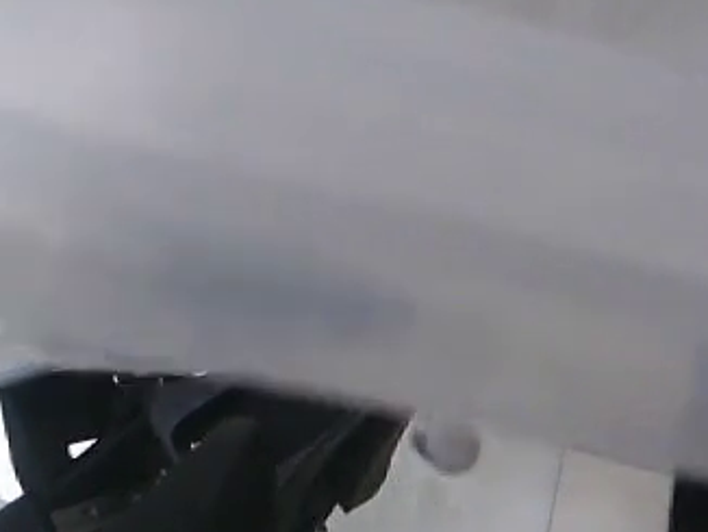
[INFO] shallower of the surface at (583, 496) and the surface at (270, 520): surface at (270, 520)
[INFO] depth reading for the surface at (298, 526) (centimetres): 32.7
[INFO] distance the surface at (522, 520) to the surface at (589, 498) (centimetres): 14.0
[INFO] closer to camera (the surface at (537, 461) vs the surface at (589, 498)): surface at (589, 498)
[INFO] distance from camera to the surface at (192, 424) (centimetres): 31.9
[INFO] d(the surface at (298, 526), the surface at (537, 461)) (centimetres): 60.6
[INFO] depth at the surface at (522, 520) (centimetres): 89.2
